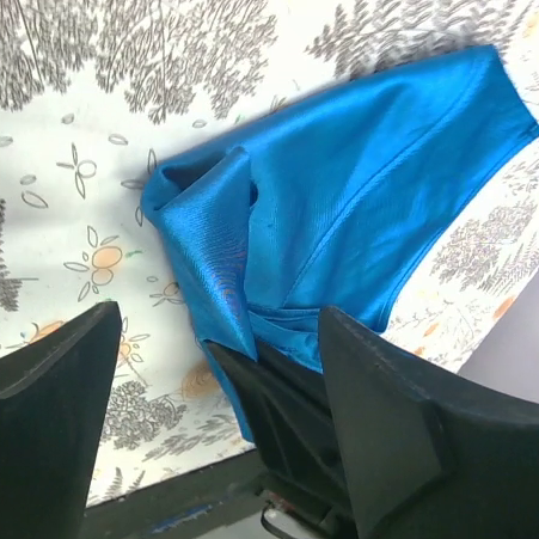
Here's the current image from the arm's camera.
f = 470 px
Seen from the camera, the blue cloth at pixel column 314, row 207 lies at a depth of 9.5 inches.
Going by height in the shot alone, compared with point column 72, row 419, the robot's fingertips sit higher.
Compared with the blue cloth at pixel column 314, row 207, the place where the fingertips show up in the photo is lower.
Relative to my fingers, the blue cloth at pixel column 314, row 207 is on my right.
